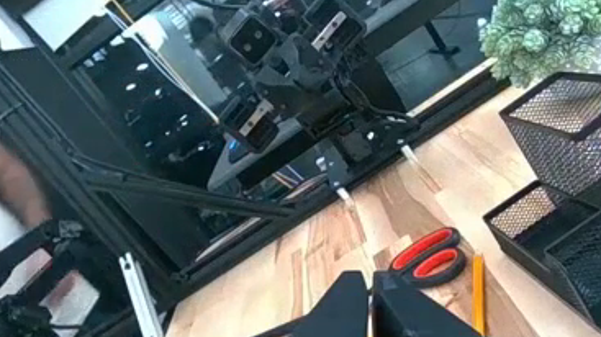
- What's the 3D distance point (272, 210) to point (511, 254)?
- Around 0.405 meters.
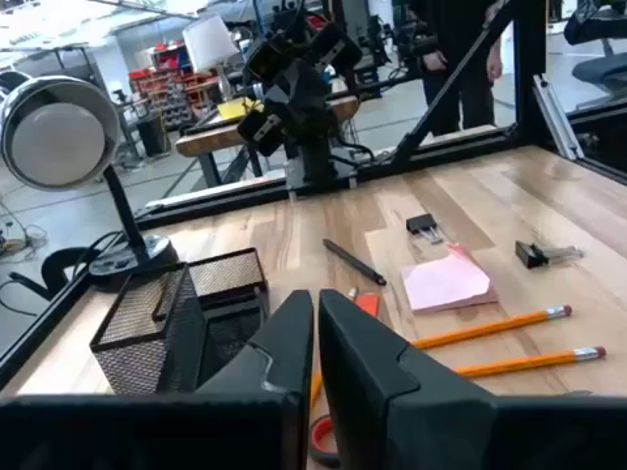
- What's the 3D distance point (153, 384) to point (320, 208)?
- Around 0.436 meters.
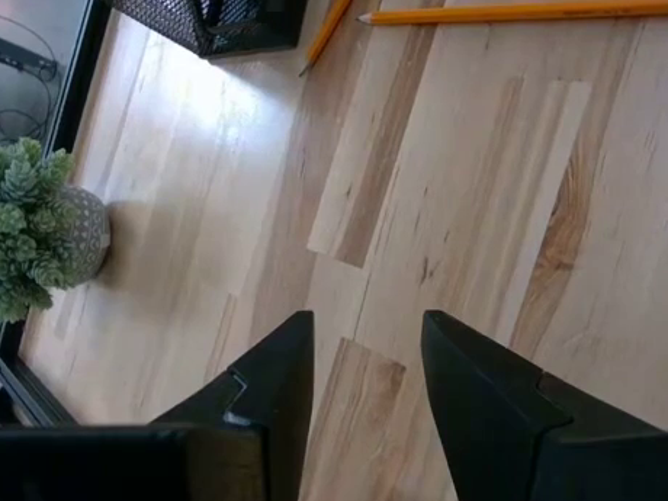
- What's the 3D distance point (39, 111) to point (654, 174)?
- Around 3.515 meters.
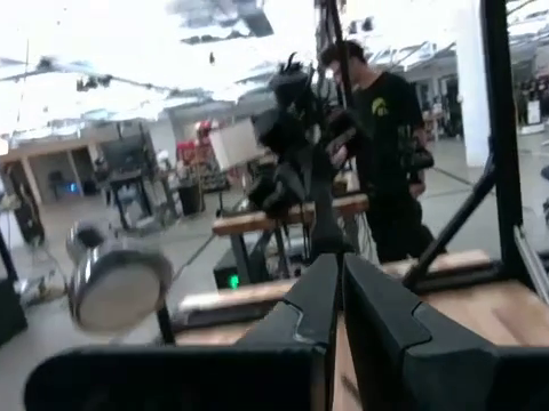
- What's the 3D distance point (79, 24) to point (240, 252)?
- Around 4.203 meters.
